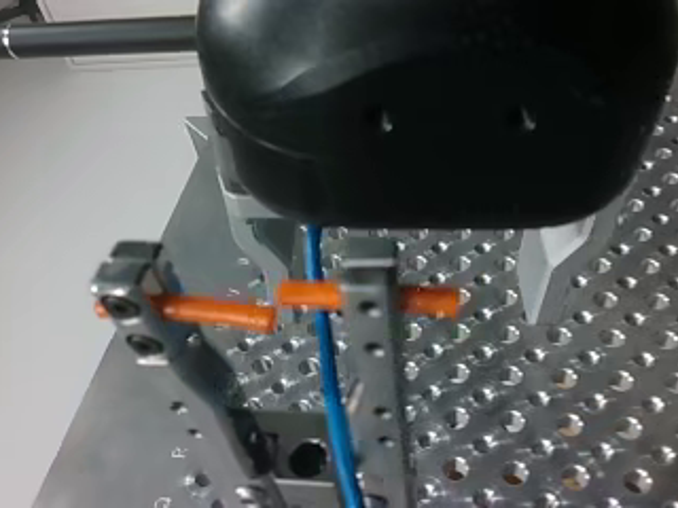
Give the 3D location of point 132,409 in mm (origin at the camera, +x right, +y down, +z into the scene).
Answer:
(-82, 62, 260)

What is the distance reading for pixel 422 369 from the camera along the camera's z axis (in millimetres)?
255

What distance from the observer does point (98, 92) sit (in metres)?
1.864

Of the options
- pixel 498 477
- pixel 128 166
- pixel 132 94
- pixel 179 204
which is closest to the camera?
pixel 498 477

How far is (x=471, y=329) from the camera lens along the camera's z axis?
0.265 meters

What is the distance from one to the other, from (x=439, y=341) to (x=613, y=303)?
0.247 feet

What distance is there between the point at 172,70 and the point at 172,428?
1.798 m

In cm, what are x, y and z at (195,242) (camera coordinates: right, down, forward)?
(-7.2, -0.6, 32.6)

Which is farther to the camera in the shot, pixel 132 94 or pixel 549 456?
pixel 132 94

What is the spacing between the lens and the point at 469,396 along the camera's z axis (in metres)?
0.243

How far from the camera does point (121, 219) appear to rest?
4.894 ft

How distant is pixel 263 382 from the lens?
26.1 cm

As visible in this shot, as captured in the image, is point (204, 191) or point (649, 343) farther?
point (204, 191)

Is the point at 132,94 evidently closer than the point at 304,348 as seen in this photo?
No

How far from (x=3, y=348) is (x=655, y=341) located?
129.9 cm

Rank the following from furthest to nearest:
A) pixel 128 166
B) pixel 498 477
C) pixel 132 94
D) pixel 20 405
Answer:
pixel 132 94 > pixel 128 166 > pixel 20 405 > pixel 498 477

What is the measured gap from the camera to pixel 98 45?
0.583 m

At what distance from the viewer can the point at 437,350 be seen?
0.261 meters

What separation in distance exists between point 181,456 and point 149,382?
39 millimetres

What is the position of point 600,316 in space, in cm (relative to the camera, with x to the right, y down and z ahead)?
(10.7, 2.6, 26.0)

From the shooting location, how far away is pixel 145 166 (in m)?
1.601

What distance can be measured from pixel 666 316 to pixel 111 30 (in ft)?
1.679

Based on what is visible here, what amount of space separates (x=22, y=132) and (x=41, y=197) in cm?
30.6
